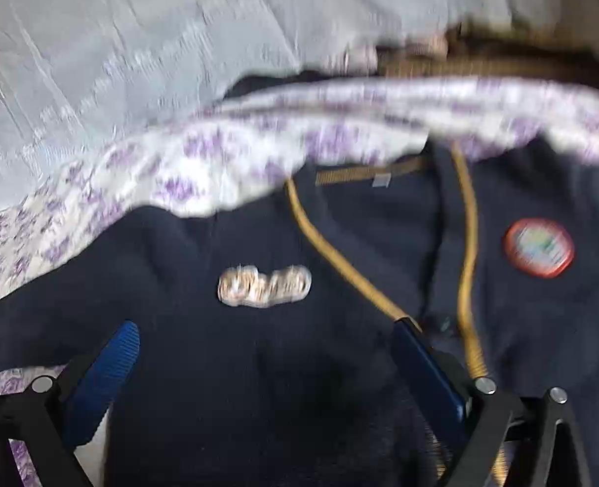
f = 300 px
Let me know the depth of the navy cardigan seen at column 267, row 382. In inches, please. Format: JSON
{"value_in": 4.8}

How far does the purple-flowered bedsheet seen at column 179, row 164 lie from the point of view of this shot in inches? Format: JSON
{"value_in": 12.8}

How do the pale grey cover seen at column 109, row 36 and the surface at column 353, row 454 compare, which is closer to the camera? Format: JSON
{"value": "surface at column 353, row 454"}

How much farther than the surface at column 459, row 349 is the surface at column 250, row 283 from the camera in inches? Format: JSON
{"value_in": 2.3}

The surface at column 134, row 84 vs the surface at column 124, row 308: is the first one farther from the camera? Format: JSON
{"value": true}

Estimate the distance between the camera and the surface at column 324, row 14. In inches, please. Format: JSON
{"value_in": 16.4}

